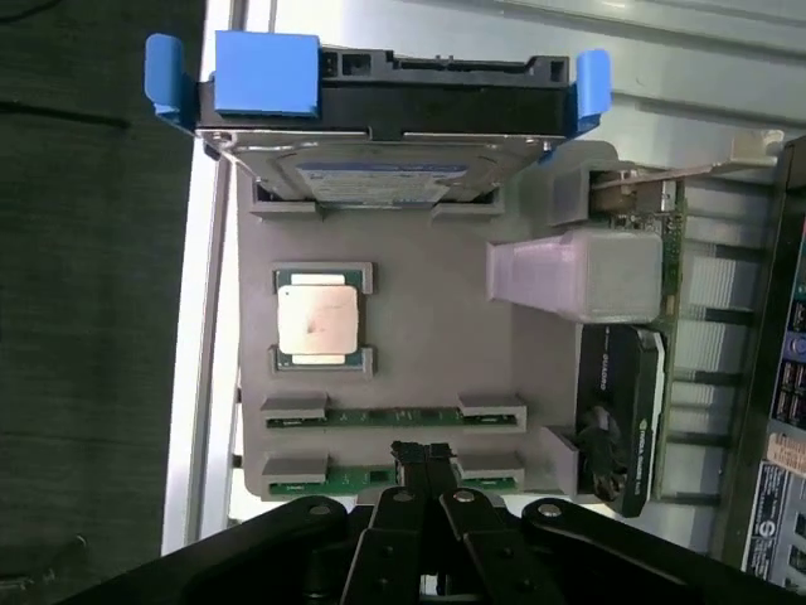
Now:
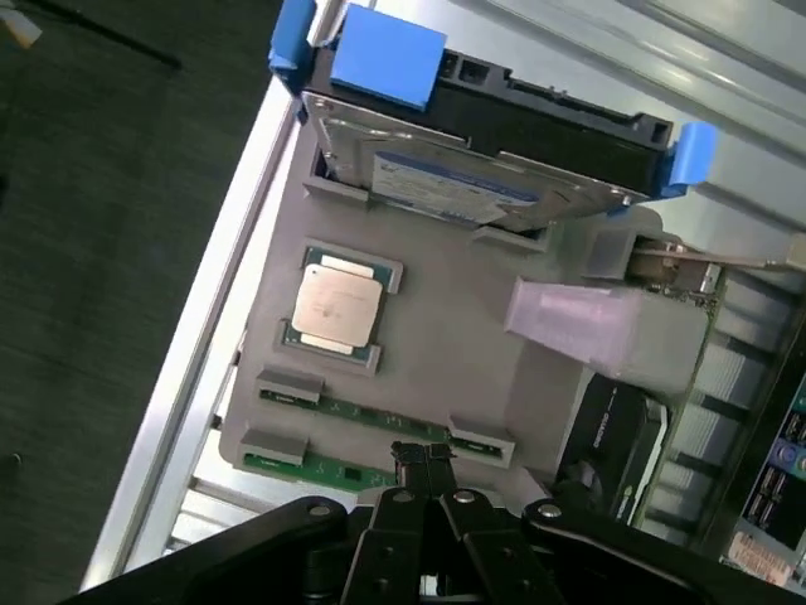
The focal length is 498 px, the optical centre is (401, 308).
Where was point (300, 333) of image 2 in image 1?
[290, 355]
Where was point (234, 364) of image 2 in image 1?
[238, 402]
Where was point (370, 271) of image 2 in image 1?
[341, 278]
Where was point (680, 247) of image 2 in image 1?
[634, 172]
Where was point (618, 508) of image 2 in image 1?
[638, 444]
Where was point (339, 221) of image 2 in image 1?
[298, 237]
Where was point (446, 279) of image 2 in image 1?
[417, 265]
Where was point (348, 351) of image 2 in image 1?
[341, 360]
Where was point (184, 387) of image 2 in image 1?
[197, 436]
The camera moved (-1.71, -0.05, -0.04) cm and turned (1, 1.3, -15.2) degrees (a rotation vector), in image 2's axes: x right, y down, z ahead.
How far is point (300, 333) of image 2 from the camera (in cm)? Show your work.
In image 1: (290, 355)
Lens distortion: small
Corrected for the turn = (290, 355) rotated by (-1, -1.3, 15.2) degrees = (268, 331)
Shift in x = 268 - 300 = -32 px
Pixels from centre = 268 - 401 = -133 px
Depth = (focal length * move right - pixels from centre * move ahead) / shift = (498 * (-1.71) - (-133) * (-0.04)) / (-32) = (-851.58 - 5.32) / (-32) = -856.9 / (-32) = 26.8 cm
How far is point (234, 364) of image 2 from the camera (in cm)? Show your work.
In image 1: (238, 402)
Lens distortion: small
Corrected for the turn = (238, 402) rotated by (-1, -1.3, 15.2) degrees = (205, 364)
Shift in x = 205 - 234 = -29 px
Pixels from centre = 205 - 401 = -196 px
Depth = (focal length * move right - pixels from centre * move ahead) / shift = (498 * (-1.71) - (-196) * (-0.04)) / (-29) = (-851.58 - 7.84) / (-29) = -859.42 / (-29) = 29.6 cm
